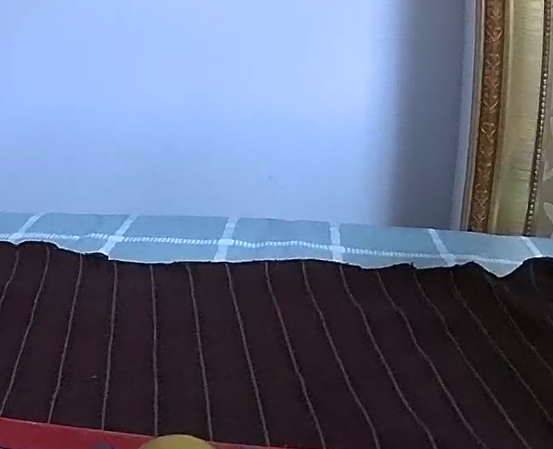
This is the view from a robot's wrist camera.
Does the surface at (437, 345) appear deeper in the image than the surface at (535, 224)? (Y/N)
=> N
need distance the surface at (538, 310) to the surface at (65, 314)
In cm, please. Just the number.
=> 30.5
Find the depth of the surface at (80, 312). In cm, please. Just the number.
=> 37.1
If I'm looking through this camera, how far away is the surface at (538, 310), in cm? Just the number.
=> 39.9
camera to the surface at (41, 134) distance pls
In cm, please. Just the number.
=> 81.4
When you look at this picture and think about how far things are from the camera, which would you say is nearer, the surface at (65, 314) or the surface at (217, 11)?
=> surface at (65, 314)
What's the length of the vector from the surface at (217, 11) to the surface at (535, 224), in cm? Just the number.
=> 43.3
